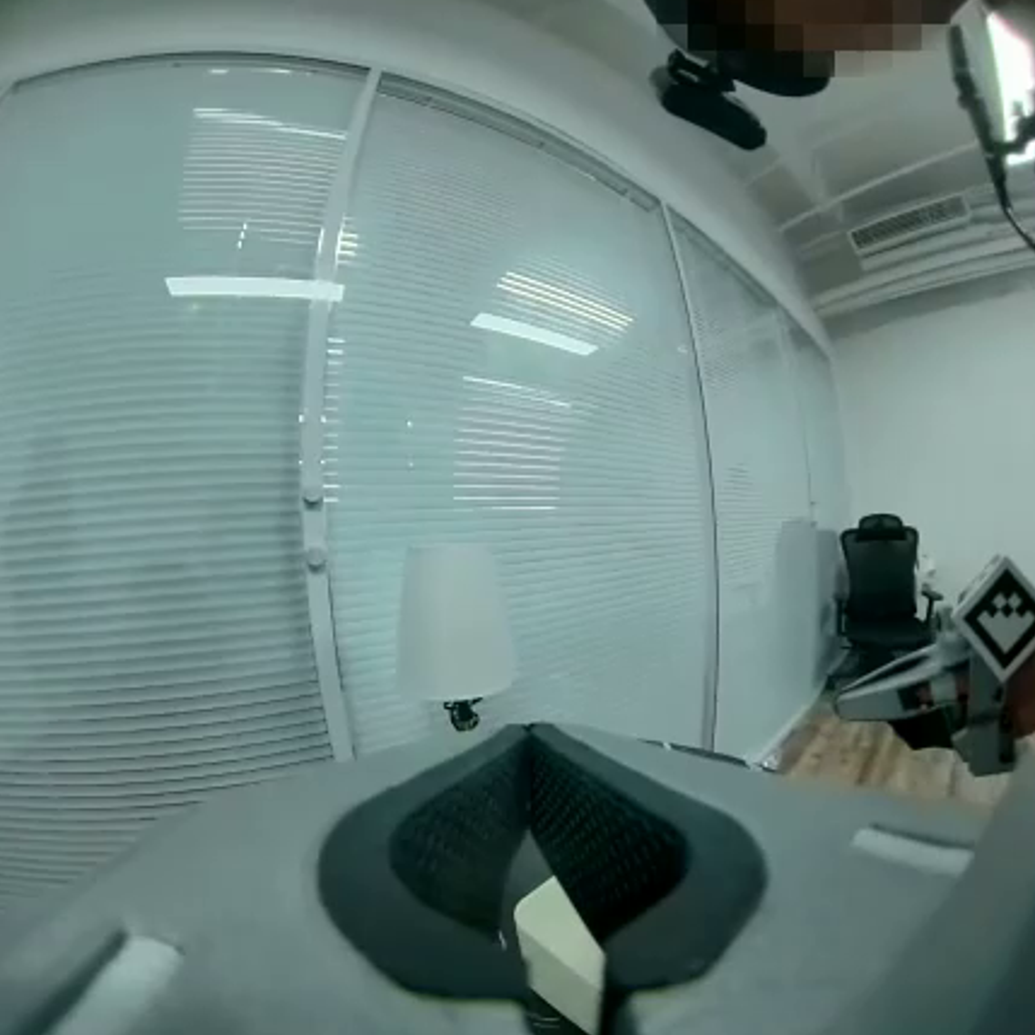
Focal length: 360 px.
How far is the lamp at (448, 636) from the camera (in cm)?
41.5
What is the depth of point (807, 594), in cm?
164.7
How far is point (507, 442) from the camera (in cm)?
69.5
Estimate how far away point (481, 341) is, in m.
0.664
